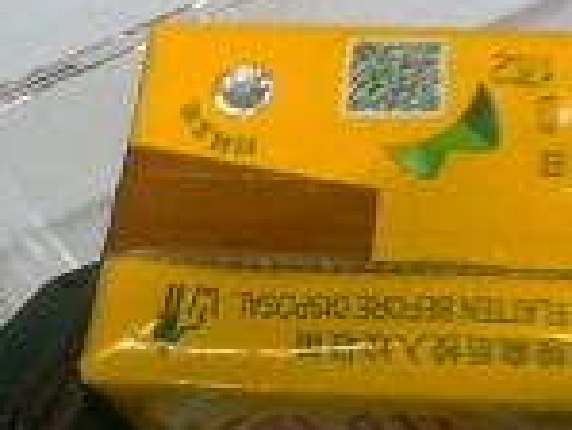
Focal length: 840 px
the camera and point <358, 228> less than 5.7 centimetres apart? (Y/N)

N

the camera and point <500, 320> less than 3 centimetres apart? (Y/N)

N

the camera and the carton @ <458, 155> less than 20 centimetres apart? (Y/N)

Y

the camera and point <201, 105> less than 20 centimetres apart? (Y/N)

Y

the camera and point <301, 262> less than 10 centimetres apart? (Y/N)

Y

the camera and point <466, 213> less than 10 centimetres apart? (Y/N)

Y

